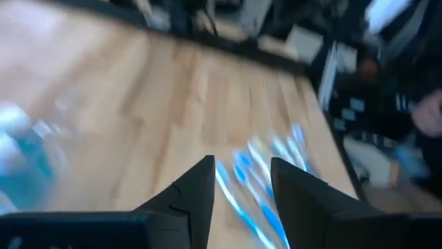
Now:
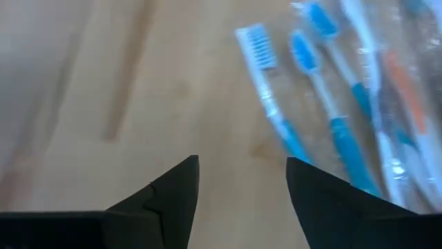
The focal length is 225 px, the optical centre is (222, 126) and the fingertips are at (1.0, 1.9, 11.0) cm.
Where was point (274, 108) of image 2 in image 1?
[233, 200]
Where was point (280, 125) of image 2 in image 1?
[238, 208]
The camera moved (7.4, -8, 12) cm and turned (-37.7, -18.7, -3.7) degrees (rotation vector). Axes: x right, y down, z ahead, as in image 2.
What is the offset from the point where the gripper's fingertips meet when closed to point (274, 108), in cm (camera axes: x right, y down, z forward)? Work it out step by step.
Match in image 1: (233, 200)
Lens distortion: small
With the camera's turn undone = (233, 200) rotated by (37.7, 18.7, 3.7) degrees = (314, 48)
Shift in y = 48 − 108 = -60 px
Pixels from centre = 48 − 126 = -78 px
Depth = (focal length × move down − pixels from centre × move ahead) / shift = (225 × (-8) − (-78) × 12) / (-60) = (-1800 − (-936)) / (-60) = -864 / (-60) = 14.4 cm
Right of the camera = (x − centre x) × depth / focal length = (274 − 222) × 14.4 / 225 = 3.3 cm
Down from the camera = (y − centre y) × depth / focal length = (108 − 126) × 14.4 / 225 = -1.2 cm
From the fingertips = (right, down, depth) − fingertips = (3.3, -1.2, 14.4) − (1.0, 1.9, 11.0) = (2.3, -3.1, 3.4) cm
Is that point where the fingertips would close? no
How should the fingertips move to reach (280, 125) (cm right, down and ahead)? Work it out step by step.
Match in image 1: (238, 208)
Lens distortion: small
With the camera's turn undone = (238, 208) rotated by (37.7, 18.7, 3.7) degrees = (318, 57)
Shift in y = 57 − 125 = -68 px
Pixels from centre = 57 − 126 = -69 px
Depth = (focal length × move down − pixels from centre × move ahead) / shift = (225 × (-8) − (-69) × 12) / (-68) = (-1800 − (-828)) / (-68) = -972 / (-68) = 14.3 cm
Right of the camera = (x − centre x) × depth / focal length = (280 − 222) × 14.3 / 225 = 3.7 cm
Down from the camera = (y − centre y) × depth / focal length = (125 − 126) × 14.3 / 225 = -0.1 cm
From the fingertips = (right, down, depth) − fingertips = (3.7, -0.1, 14.3) − (1.0, 1.9, 11.0) = (2.7, -2.0, 3.3) cm
Is that point where the fingertips would close? no
